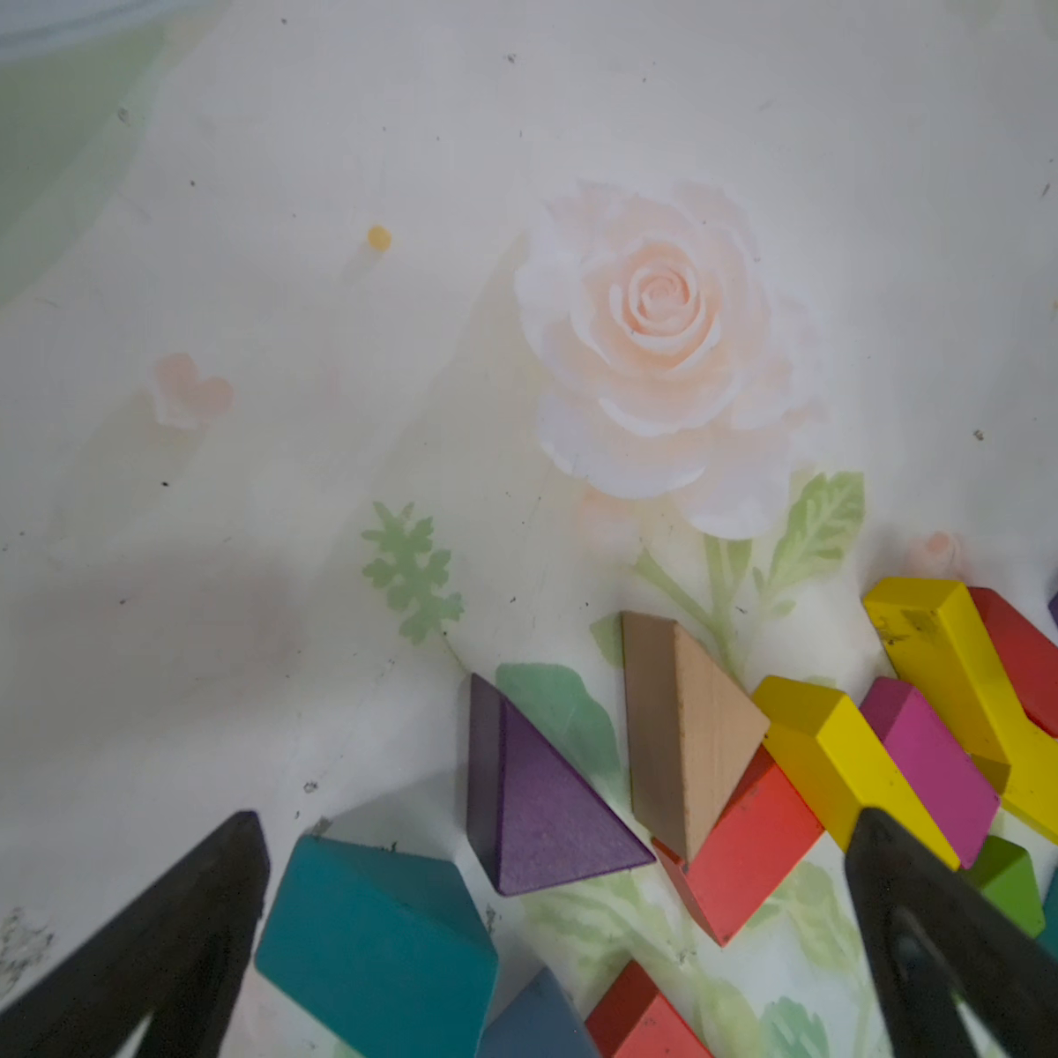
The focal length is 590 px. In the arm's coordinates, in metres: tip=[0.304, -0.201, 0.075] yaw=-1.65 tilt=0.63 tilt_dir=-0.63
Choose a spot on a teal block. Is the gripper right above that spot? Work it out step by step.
Teal block: pixel (376, 935)
Going straight down, the gripper lands at: (499, 762)
Error right in the image ≈ -0.025 m
Error up in the image ≈ -0.033 m
Image right, in the arm's axes = (cos(yaw), sin(yaw)) = (cos(-1.65), sin(-1.65)) = (-0.079, -0.997)
Image up, in the arm's axes = (-sin(yaw), cos(yaw)) = (0.997, -0.079)
Move = error right · image right + error up · image up = -0.025 · (-0.079, -0.997) + (-0.033) · (0.997, -0.079) = (-0.031, 0.028) m
Goal = tip + move = (0.304, -0.201) + (-0.031, 0.028) = (0.273, -0.173) m
Distance to move = √((-0.031)² + 0.028²) = 0.042 m
Lined up (within 0.02 m)? 0.042 ≥ 0.02, so no
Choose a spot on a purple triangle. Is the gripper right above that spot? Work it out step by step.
Purple triangle: pixel (542, 817)
Going straight down, the gripper lands at: (499, 762)
Error right in the image ≈ 0.010 m
Error up in the image ≈ -0.012 m
Image right, in the arm's axes = (cos(yaw), sin(yaw)) = (cos(-1.65), sin(-1.65)) = (-0.079, -0.997)
Image up, in the arm's axes = (-sin(yaw), cos(yaw)) = (0.997, -0.079)
Move = error right · image right + error up · image up = 0.010 · (-0.079, -0.997) + (-0.012) · (0.997, -0.079) = (-0.013, -0.009) m
Goal = tip + move = (0.304, -0.201) + (-0.013, -0.009) = (0.291, -0.210) m
Distance to move = √((-0.013)² + (-0.009)²) = 0.016 m
Lined up (within 0.02 m)? 0.016 < 0.02, so yes
